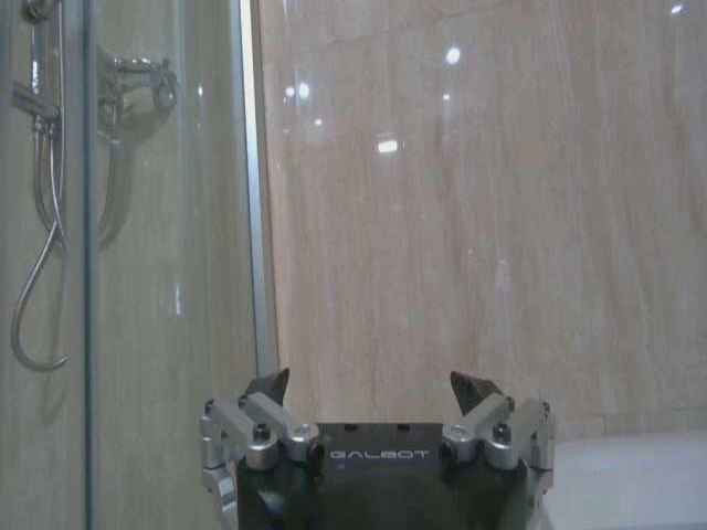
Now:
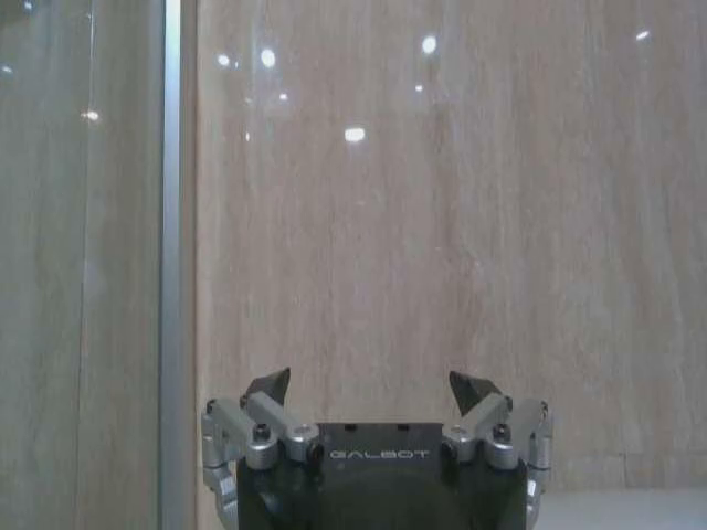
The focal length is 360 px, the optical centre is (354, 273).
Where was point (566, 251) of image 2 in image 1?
[550, 263]
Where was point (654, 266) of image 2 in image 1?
[622, 268]
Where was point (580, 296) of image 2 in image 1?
[563, 297]
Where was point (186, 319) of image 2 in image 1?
[271, 340]
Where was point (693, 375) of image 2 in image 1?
[656, 351]
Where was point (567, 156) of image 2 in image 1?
[547, 189]
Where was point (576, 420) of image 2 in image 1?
[563, 392]
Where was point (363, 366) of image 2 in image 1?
[398, 363]
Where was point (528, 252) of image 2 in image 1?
[520, 267]
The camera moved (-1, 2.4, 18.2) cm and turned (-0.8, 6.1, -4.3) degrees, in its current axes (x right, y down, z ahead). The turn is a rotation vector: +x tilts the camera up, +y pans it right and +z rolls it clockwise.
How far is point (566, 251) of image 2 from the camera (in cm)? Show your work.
In image 1: (550, 263)
Lens distortion: small
Without the rotation = (550, 263) rotated by (0.8, -6.1, 4.3) degrees = (503, 271)
Parallax in x = 503 - 566 = -63 px
Pixels from centre = 503 - 354 = 149 px
Depth = (focal length * move right - pixels from centre * move ahead) / parallax = (360 * (-1) - 149 * 18.2) / (-63) = (-360 - 2711.8) / (-63) = -3071.8 / (-63) = 48.8 cm
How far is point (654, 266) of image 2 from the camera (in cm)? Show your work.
In image 1: (622, 268)
Lens distortion: small
Without the rotation = (622, 268) rotated by (0.8, -6.1, 4.3) degrees = (566, 281)
Parallax in x = 566 - 654 = -88 px
Pixels from centre = 566 - 354 = 212 px
Depth = (focal length * move right - pixels from centre * move ahead) / parallax = (360 * (-1) - 212 * 18.2) / (-88) = (-360 - 3858.4) / (-88) = -4218.4 / (-88) = 47.9 cm
